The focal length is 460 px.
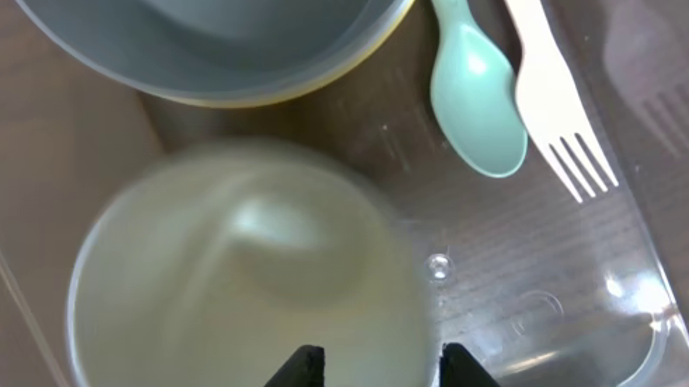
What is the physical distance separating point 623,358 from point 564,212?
0.06m

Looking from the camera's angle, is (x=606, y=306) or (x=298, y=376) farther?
(x=606, y=306)

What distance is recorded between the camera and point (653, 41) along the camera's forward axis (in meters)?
0.17

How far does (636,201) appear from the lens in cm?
17.1

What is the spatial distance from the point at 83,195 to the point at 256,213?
7.5 centimetres

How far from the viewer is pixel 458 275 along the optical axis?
0.18 m

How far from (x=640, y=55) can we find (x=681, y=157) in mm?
43

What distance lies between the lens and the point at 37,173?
19.2 cm

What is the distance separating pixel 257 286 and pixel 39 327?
99 mm

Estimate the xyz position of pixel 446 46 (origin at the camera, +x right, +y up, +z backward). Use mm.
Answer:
(37, 53, -164)

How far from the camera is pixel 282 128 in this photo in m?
0.18

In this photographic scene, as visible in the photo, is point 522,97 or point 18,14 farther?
point 18,14

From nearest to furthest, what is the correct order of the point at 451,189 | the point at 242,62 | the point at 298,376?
1. the point at 298,376
2. the point at 242,62
3. the point at 451,189

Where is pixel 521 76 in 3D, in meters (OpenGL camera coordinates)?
(0.067, 0.044, -0.169)

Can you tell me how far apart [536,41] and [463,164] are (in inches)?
2.09

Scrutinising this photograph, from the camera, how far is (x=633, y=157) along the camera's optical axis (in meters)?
0.17

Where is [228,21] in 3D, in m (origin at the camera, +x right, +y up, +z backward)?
(-0.040, 0.059, -0.161)

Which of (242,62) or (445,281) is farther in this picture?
(445,281)

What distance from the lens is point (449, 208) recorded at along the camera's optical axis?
0.18 metres

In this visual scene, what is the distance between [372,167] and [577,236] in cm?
8.5

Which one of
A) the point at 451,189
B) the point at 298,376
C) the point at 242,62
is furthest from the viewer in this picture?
the point at 451,189

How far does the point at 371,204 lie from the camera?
17.8cm

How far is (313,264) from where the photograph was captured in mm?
174
